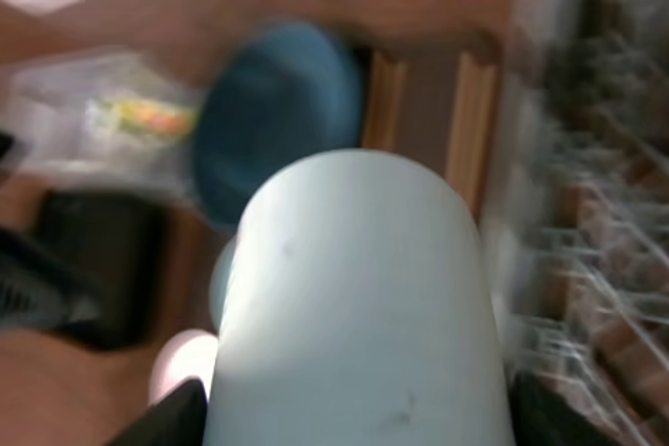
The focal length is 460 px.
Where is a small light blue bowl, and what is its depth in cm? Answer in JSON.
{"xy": [284, 106], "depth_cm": 45.8}
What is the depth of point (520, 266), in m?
0.28
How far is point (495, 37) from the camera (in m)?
0.36
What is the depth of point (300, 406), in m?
0.08
